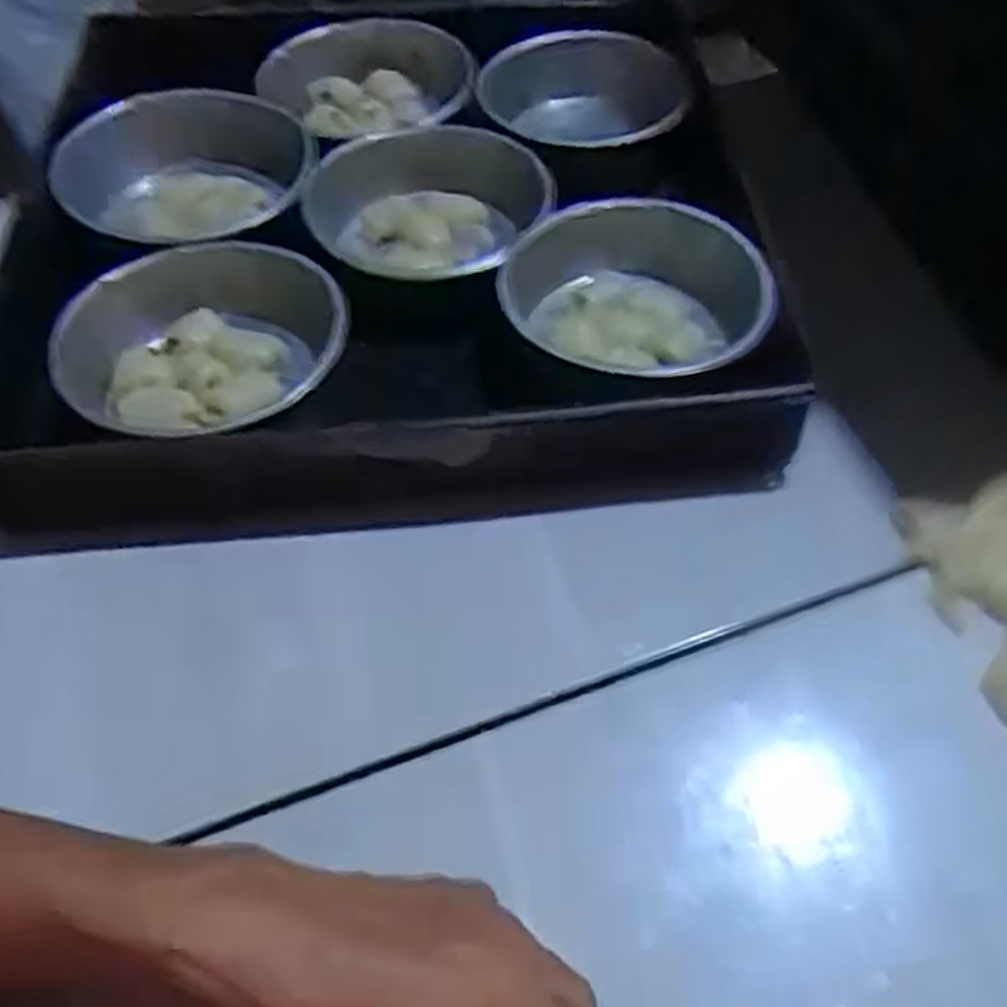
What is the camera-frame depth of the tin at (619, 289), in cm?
55.7
